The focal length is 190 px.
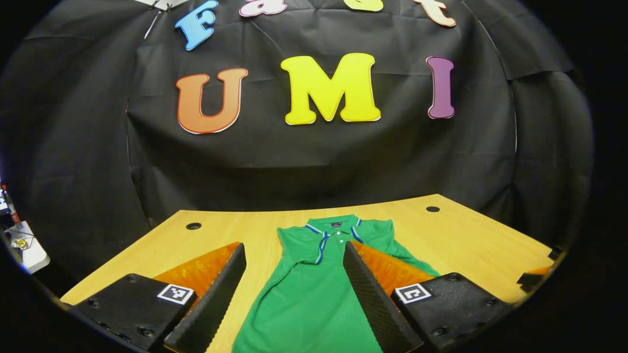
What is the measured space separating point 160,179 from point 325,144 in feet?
2.429

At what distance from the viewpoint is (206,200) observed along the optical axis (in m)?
0.694

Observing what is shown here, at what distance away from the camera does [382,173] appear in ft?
2.246

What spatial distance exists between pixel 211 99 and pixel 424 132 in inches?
33.52

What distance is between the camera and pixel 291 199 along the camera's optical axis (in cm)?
72.7

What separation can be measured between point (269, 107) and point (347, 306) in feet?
2.298

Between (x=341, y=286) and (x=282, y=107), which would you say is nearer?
(x=341, y=286)

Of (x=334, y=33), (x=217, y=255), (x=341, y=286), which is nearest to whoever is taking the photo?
(x=217, y=255)

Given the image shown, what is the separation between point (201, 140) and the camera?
24.07 inches

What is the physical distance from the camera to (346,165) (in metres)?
0.670

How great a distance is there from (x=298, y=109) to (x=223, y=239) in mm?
545

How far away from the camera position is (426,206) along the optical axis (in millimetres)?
618

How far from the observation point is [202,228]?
517mm

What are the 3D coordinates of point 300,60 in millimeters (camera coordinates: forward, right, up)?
(562, -42, 482)

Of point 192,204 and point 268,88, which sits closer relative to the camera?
point 268,88

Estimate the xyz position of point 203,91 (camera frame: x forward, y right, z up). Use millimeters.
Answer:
(576, -436, 385)

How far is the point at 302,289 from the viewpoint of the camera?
0.300 m

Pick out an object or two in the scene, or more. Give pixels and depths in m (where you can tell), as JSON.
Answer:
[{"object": "green polo shirt", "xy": [311, 306], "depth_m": 0.256}, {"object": "wooden table", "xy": [479, 242]}]
